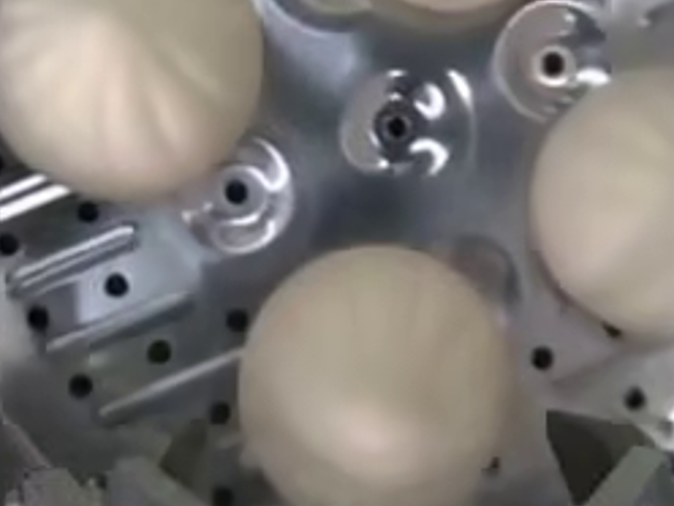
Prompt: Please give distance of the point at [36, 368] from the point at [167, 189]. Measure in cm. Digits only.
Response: 6.9

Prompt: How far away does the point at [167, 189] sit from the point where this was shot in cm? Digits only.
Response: 24.3

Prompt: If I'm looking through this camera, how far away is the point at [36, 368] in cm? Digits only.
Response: 26.3

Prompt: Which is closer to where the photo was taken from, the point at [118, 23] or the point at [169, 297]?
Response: point at [118, 23]

